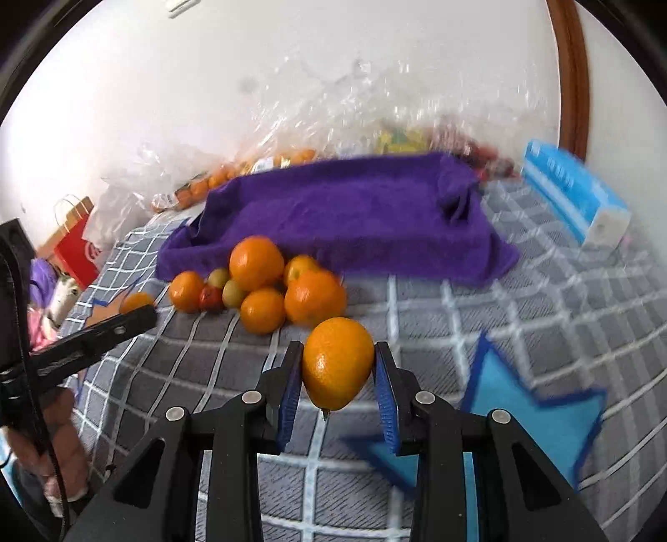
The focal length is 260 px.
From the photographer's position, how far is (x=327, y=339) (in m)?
0.105

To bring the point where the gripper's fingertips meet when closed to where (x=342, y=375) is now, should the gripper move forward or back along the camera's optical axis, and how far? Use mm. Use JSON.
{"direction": "back", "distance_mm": 34}

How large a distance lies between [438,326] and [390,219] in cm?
13.7

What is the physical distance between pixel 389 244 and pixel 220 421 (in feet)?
0.539

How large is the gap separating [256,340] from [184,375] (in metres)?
0.068

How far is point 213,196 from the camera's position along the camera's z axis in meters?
0.323

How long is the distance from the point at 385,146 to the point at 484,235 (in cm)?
25.4

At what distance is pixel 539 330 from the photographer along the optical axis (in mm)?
133

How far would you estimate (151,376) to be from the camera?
0.165m

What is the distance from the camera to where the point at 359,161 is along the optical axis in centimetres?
33.6

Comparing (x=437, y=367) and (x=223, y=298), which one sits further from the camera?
(x=223, y=298)

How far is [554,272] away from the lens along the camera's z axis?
0.532 feet

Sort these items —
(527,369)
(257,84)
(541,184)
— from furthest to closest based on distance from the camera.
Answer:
(257,84) → (541,184) → (527,369)

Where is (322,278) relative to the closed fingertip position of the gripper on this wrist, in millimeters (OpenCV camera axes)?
(-12, -40, 41)

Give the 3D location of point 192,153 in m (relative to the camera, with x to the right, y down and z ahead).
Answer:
(-0.274, -0.246, 0.383)

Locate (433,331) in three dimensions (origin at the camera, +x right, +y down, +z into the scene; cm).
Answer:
(6.3, 3.1, 16.1)

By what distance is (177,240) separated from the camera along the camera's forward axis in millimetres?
262

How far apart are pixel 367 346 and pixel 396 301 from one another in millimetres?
88

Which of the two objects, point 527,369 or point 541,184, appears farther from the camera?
point 541,184

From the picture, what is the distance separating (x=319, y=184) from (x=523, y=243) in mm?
280

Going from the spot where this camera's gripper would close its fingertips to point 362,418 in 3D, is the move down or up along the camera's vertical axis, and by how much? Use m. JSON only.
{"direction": "down", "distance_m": 0.038}

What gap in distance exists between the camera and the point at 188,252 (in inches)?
9.31

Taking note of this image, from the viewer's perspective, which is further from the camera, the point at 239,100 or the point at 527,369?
the point at 239,100

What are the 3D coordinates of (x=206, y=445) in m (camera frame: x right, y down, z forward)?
(-0.041, 0.050, 0.061)

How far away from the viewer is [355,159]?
337 millimetres

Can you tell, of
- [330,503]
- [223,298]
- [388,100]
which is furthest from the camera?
[388,100]

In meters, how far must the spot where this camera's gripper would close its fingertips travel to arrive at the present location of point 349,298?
0.074
